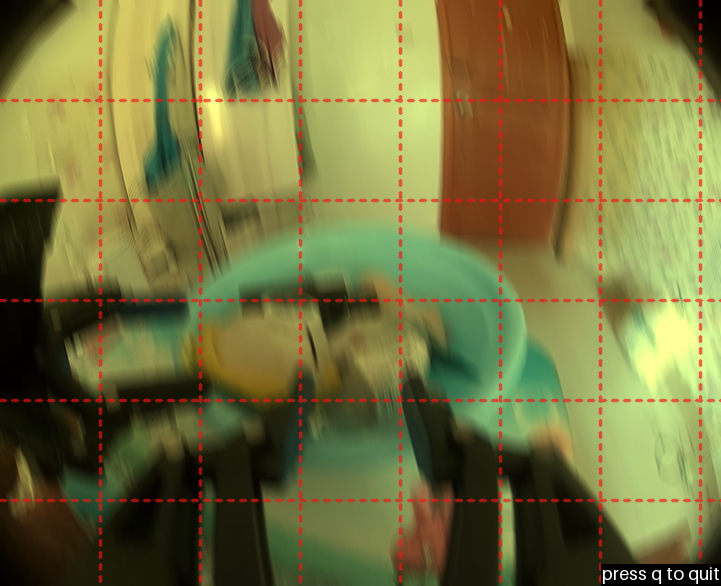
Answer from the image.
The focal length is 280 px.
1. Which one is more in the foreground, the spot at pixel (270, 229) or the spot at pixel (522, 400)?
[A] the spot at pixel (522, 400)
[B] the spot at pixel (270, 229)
A
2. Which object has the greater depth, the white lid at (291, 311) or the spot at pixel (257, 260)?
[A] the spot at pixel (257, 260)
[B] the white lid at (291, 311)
A
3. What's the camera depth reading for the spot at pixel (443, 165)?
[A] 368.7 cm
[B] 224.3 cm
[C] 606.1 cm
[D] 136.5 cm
D
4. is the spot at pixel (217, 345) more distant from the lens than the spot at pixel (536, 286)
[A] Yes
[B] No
B
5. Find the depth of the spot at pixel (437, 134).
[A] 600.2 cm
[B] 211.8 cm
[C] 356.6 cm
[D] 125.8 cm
D
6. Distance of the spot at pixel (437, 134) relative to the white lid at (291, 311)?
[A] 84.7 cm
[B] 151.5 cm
B
